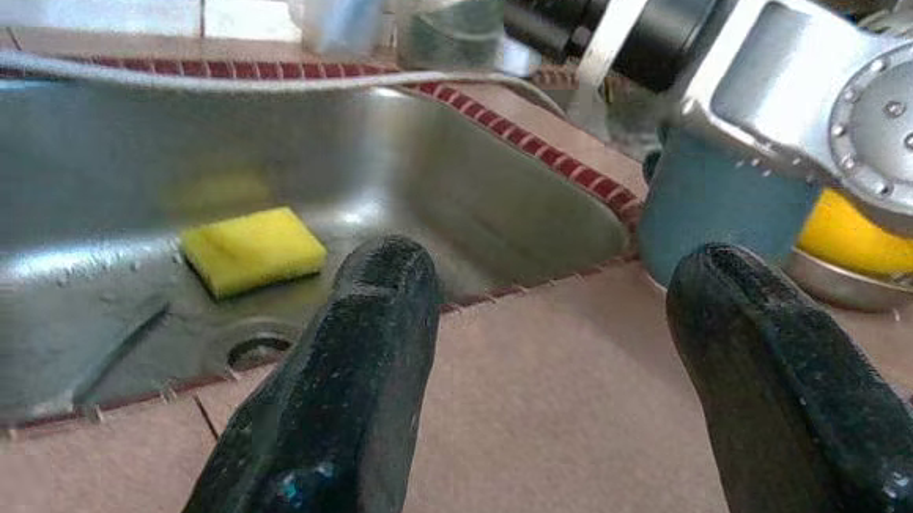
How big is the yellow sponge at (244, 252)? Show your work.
Actual size ~ 9.6 cm
Edges: (194, 267), (312, 234)
Size in pixels = sqrt((312 - 194)**2 + (267 - 234)**2) = 123 px
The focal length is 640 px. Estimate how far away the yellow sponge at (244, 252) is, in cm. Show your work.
Distance = focal length * actual size / size in pixels = 640 * 9.6 / 123 = 50.0 cm
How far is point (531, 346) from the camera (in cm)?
26.9
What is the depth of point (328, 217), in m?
0.596
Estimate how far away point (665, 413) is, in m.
0.251
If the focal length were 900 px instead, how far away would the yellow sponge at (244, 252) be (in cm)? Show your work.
Distance = focal length * actual size / size in pixels = 900 * 9.6 / 123 = 70.2 cm
